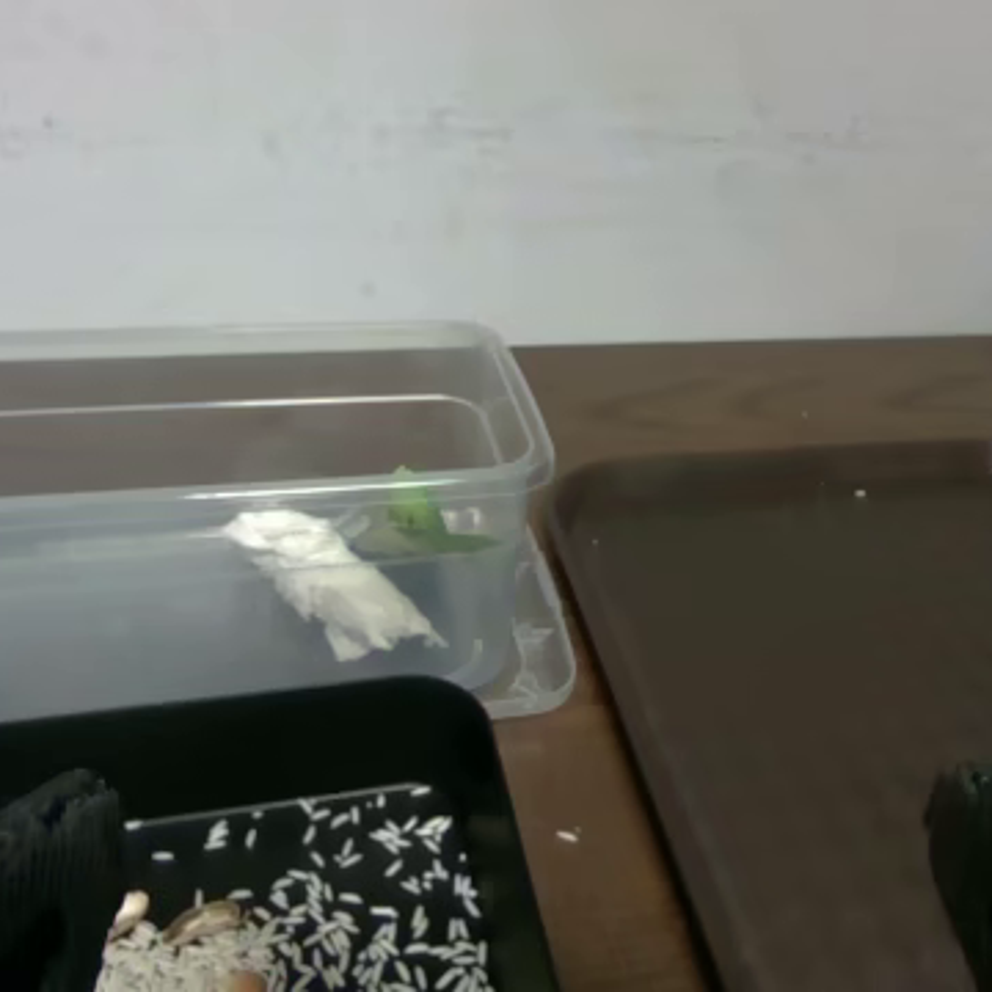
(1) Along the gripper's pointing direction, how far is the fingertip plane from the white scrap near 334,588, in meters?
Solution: About 0.177 m along the axis.
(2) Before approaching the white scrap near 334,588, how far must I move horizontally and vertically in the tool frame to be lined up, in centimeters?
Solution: Move the gripper 6.0 cm left and 8.2 cm down.
